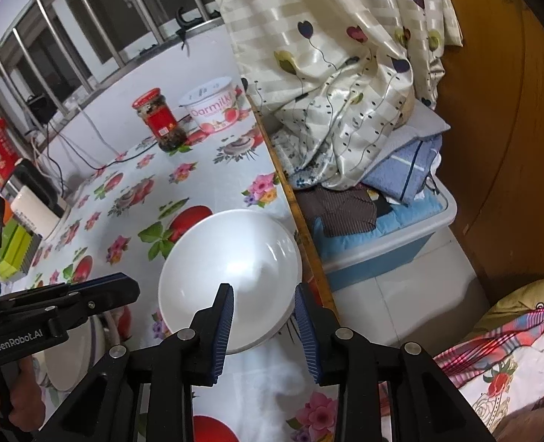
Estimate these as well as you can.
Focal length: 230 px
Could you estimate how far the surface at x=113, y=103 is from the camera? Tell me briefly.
Roughly 53.2 cm.

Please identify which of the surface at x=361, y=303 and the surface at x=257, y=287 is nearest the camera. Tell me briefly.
That's the surface at x=257, y=287.

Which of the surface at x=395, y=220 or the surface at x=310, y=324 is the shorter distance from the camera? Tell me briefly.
The surface at x=310, y=324, by the look of it.

